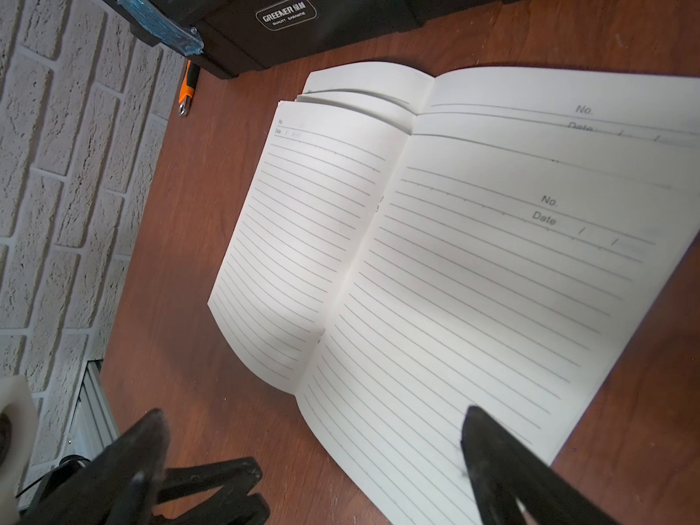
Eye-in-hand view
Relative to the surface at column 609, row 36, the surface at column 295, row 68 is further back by 5.5 inches.
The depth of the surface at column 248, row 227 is 11.4 inches.
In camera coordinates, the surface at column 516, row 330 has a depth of 6.3 inches.
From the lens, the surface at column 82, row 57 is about 16.6 inches away.
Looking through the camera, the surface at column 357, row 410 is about 7.8 inches away.
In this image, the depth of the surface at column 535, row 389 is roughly 6.0 inches.
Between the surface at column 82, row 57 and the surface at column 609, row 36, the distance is 25.5 inches.
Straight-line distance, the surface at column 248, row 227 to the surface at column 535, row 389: 10.0 inches.
